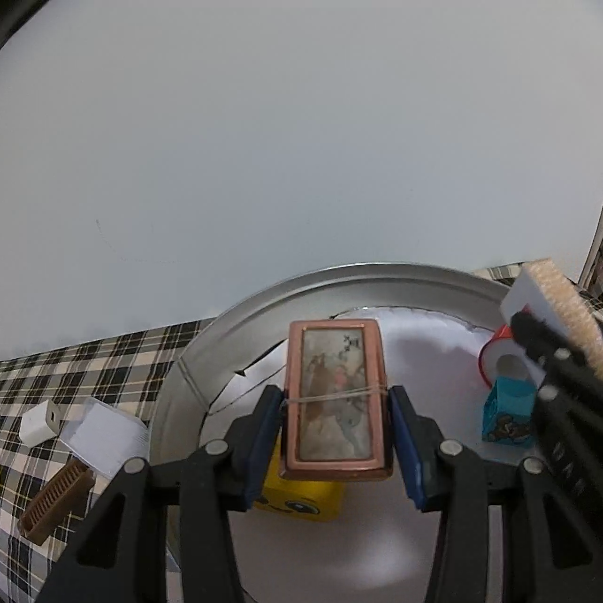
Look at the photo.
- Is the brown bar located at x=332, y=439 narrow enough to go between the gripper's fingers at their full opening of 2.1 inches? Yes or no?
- yes
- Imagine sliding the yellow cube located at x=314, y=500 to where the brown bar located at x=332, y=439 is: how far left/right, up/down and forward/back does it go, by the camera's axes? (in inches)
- 0.3 inches to the right; 1.3 inches up; 0.3 inches back
